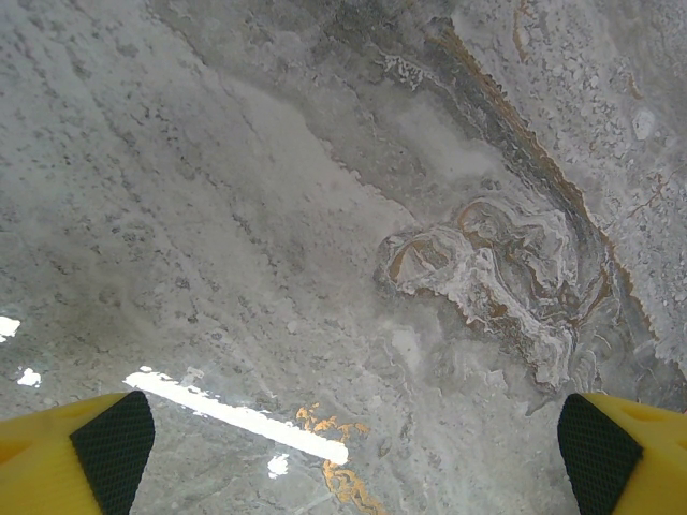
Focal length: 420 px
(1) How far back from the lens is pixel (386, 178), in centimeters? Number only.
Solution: 12.0
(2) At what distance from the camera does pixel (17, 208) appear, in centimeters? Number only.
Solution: 9.2
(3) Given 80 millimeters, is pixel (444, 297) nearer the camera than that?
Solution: Nope
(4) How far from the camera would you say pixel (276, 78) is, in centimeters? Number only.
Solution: 10.3
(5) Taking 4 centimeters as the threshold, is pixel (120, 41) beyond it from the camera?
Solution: Yep
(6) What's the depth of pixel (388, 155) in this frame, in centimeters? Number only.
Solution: 11.9
